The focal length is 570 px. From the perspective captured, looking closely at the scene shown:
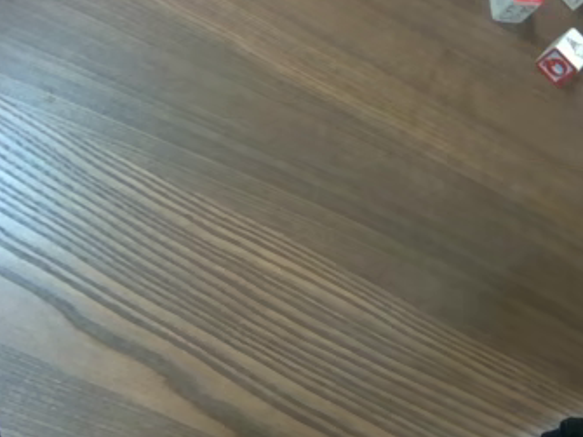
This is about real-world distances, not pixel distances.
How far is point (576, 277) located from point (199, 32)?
0.368 m

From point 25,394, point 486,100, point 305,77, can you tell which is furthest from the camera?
point 486,100

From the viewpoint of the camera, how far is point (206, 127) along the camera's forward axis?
0.432 m

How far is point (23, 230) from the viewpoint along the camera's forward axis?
384 millimetres

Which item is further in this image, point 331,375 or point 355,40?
point 355,40

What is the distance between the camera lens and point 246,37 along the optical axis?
1.507 ft

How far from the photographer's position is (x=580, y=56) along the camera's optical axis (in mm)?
497

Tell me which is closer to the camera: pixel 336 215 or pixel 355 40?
pixel 336 215

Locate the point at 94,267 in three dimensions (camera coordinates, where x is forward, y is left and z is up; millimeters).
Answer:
(389, 137, -34)

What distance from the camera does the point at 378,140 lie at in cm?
46.3

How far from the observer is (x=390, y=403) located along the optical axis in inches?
16.19

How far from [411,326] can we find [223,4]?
0.968ft

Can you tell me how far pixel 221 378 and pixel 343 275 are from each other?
0.118 meters

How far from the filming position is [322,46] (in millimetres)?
473

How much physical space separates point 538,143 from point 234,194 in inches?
10.70

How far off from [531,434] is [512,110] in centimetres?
27.0

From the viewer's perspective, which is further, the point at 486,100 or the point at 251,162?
the point at 486,100

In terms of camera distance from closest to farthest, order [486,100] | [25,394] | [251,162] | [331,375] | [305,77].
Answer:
[25,394] → [331,375] → [251,162] → [305,77] → [486,100]

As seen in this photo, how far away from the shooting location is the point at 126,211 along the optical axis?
403 mm

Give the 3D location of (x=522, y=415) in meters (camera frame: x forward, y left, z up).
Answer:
(0.432, -0.179, -0.153)

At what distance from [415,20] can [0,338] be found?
0.413 m

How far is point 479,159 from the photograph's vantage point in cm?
48.0

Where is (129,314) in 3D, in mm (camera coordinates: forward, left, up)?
(386, 112, -66)
